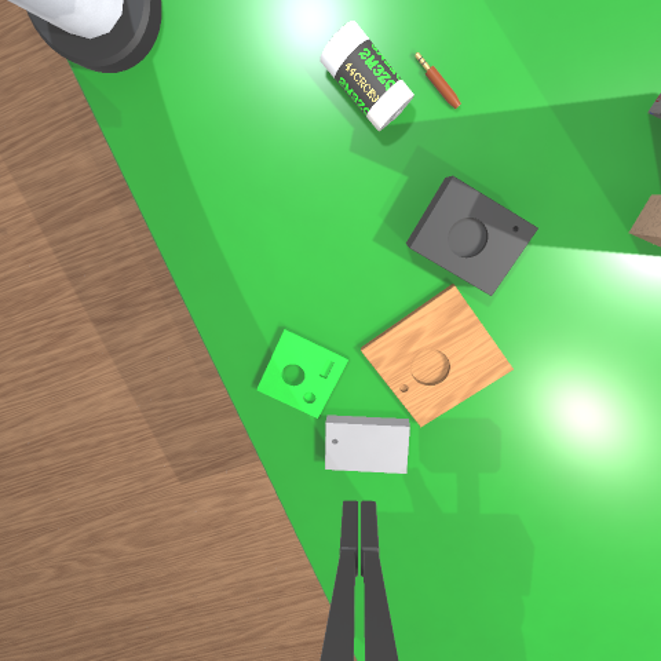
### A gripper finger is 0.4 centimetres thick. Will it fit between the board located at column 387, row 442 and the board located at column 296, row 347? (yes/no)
yes

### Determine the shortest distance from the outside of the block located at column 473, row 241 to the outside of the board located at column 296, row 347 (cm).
10.7 centimetres

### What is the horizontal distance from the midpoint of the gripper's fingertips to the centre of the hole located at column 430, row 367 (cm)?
6.3 centimetres

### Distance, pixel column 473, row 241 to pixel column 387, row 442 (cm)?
18.5 centimetres

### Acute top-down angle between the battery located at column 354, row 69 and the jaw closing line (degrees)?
48 deg

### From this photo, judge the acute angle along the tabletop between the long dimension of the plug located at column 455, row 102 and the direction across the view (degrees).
46 deg

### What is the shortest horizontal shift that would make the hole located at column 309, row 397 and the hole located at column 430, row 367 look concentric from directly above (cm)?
10.8 centimetres

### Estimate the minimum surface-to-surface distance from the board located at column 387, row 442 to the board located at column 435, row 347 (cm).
0.6 centimetres

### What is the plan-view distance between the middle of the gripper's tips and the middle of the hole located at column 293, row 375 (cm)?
7.5 centimetres

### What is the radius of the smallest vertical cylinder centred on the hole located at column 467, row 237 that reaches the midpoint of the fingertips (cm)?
10.6 centimetres

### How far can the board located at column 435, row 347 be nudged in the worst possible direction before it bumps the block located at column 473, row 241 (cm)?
0.8 centimetres

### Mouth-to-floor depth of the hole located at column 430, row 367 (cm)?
0.6 centimetres

